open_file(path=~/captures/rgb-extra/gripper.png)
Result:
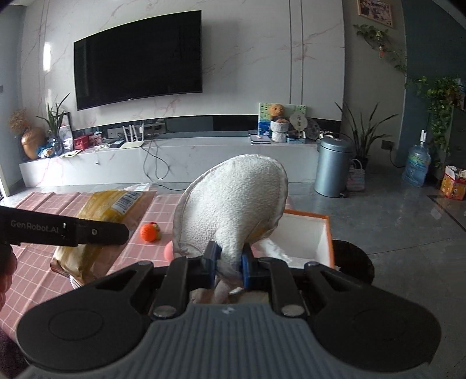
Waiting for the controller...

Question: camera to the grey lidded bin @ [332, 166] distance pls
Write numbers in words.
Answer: Four feet.

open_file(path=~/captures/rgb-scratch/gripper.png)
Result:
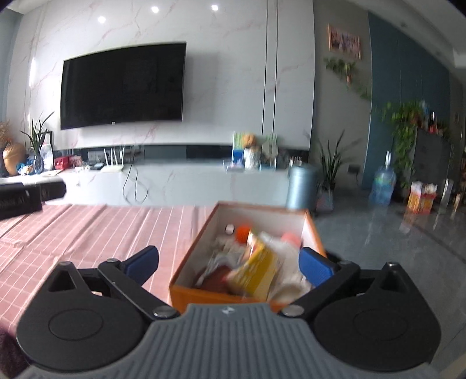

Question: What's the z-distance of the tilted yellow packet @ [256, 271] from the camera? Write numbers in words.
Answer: One foot.

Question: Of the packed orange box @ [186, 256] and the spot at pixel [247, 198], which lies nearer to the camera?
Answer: The packed orange box @ [186, 256].

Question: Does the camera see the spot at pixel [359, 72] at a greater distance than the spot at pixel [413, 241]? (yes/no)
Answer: Yes.

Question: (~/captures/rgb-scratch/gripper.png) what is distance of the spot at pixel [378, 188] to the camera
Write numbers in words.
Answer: Six feet.

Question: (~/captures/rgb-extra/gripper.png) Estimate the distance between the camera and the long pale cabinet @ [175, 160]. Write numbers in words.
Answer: Five feet.

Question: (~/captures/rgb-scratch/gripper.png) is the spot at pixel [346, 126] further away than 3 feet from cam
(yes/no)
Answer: Yes.

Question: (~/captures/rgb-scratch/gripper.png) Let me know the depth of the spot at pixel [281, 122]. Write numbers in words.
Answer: Six feet.

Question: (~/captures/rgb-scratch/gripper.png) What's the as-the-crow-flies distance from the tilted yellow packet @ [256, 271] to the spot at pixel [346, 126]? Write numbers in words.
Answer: Seven feet.

